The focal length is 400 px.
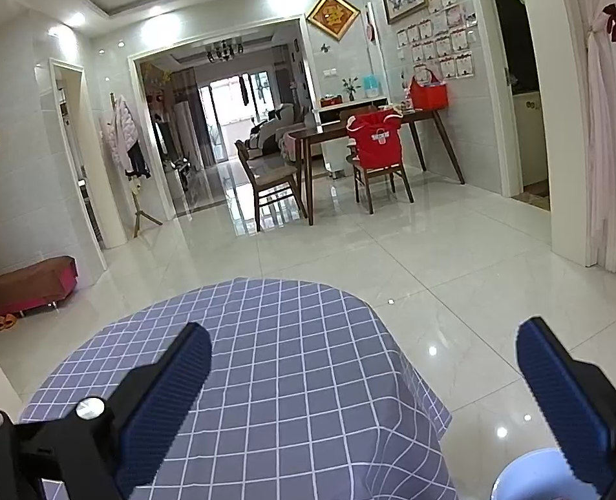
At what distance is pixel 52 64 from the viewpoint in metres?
2.81

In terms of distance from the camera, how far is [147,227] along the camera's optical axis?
4598 mm

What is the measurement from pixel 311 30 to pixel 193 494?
16.025 ft

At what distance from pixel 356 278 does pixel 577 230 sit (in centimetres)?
119.8

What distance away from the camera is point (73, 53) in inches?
129.29

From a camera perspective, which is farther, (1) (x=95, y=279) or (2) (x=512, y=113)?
(1) (x=95, y=279)

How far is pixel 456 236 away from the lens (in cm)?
236.2

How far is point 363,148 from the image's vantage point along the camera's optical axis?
2955 millimetres

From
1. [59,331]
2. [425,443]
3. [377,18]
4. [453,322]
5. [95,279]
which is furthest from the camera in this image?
[377,18]

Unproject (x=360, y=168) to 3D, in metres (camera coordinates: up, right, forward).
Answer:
(0.641, 0.407, 3.056)

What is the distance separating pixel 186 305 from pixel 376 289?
1.42 m

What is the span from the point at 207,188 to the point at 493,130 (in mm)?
3728

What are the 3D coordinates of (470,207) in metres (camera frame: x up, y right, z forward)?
(0.301, 1.190, 2.732)

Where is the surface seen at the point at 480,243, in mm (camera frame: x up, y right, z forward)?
(25, 1002, 2168)

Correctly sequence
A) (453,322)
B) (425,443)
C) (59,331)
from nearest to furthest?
(425,443)
(453,322)
(59,331)

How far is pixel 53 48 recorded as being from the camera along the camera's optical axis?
9.317 feet

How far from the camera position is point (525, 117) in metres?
2.55

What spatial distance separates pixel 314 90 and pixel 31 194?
3.34 m

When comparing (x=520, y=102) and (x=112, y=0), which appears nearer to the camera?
(x=520, y=102)

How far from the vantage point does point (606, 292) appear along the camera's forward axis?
1372 mm

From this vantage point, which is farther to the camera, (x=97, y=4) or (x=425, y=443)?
(x=97, y=4)

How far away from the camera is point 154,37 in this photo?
4.00 m

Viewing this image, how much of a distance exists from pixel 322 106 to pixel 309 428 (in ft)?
14.97
